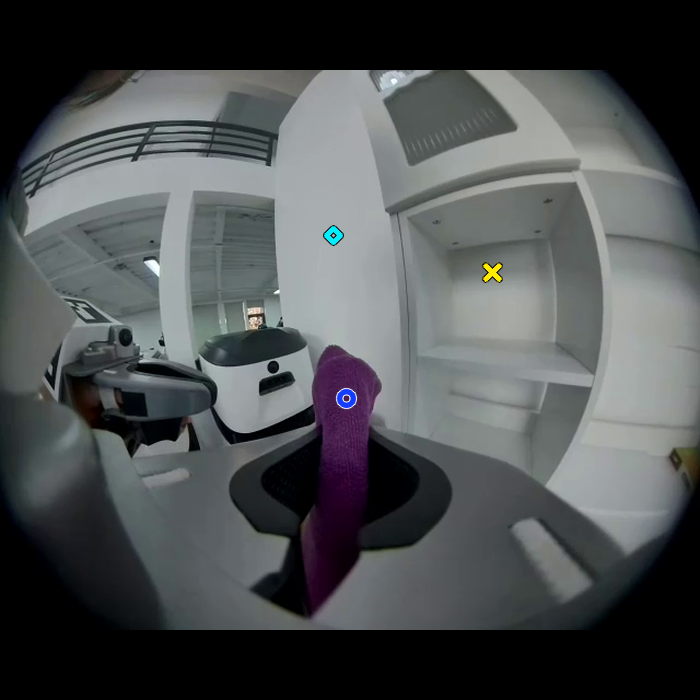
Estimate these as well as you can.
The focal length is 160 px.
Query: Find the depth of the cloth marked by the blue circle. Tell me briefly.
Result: Its depth is about 6.5 cm.
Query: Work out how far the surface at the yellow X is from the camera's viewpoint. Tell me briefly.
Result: Approximately 30.4 cm.
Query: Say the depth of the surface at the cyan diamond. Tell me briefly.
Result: 71.7 cm from the camera.
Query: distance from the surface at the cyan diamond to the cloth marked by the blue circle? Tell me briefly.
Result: My estimate is 85.8 cm.
